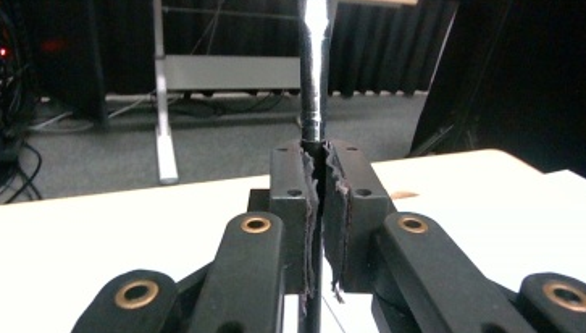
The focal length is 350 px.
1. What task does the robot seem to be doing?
The gripper seems to be holding a slim, shiny metal object over a pale table.
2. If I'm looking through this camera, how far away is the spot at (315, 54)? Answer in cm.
9.8
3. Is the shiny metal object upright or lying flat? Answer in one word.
Upright
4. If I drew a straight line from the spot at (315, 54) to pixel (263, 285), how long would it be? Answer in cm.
6.6
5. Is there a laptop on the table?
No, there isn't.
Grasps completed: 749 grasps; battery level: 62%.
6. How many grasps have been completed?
749 grasps have been completed.
